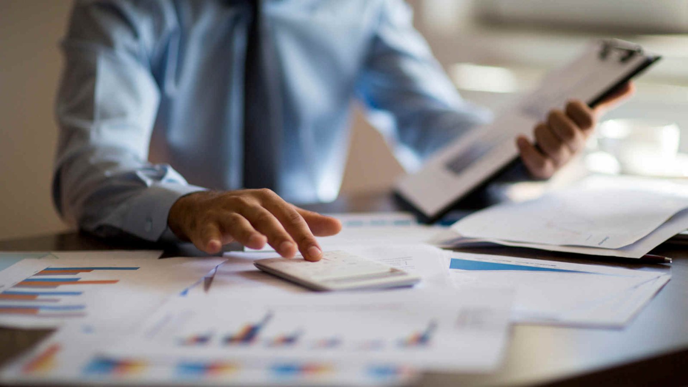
The longest visible dimension of the document with bar chart @ (333, 328) is 250 millimetres.
The document with bar chart @ (333, 328) and the shirt cuff @ (155, 210) sit about 320 millimetres from each other.
Of the white calculator @ (338, 272) and the document with bar chart @ (333, 328), the one nearer the lens is the document with bar chart.
The shirt cuff @ (155, 210) has a width of 68 millimetres.
